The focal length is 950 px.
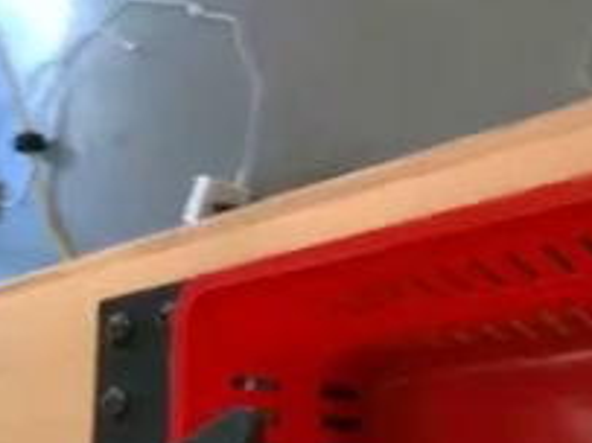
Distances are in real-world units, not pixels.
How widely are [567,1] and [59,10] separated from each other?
1.14 meters

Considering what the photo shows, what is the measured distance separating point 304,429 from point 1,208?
1774mm

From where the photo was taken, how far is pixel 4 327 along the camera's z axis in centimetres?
33.4

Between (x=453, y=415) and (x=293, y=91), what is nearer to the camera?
(x=453, y=415)

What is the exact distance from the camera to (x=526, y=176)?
213 mm

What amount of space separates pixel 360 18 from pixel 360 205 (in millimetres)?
1230

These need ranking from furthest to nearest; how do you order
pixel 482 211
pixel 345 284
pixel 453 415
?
pixel 453 415
pixel 345 284
pixel 482 211

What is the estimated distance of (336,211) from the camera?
24.8cm

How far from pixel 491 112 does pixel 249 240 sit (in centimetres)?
101.7

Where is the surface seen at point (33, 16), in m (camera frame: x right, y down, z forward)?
(-0.531, -0.418, 2.039)

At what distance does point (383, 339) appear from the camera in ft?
0.66

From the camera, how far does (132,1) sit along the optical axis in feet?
5.96

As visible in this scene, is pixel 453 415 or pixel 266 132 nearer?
pixel 453 415

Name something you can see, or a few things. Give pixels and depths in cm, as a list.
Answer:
- red tray (328, 345): 20.1 cm

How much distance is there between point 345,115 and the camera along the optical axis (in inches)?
55.08

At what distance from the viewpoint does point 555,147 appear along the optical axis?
21.1 centimetres

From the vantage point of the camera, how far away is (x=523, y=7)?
124.6 centimetres

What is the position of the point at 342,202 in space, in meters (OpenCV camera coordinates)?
(0.013, -0.005, 0.248)
